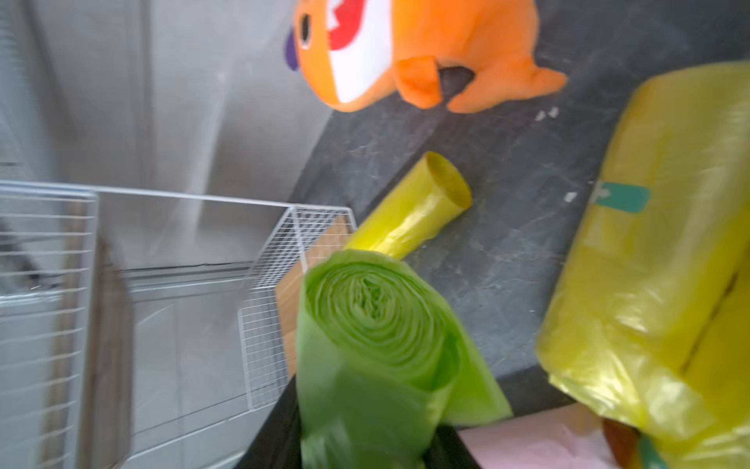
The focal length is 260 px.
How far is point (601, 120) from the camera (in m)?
0.15
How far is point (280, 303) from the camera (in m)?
0.51
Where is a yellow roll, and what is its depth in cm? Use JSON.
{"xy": [431, 196], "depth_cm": 19.2}
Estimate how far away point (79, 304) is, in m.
0.17
